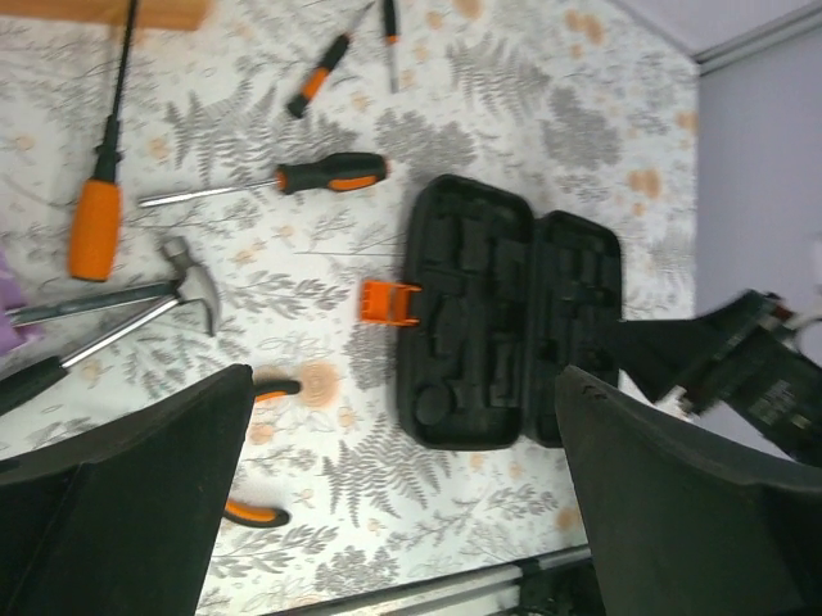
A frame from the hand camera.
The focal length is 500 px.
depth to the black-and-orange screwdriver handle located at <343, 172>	40.5 centimeters
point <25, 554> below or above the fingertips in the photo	below
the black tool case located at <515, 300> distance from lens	51.2 centimeters
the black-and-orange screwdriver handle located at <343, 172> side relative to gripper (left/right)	left
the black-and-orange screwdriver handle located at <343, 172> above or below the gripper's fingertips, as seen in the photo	above
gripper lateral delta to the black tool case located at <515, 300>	right: 10.8 centimeters
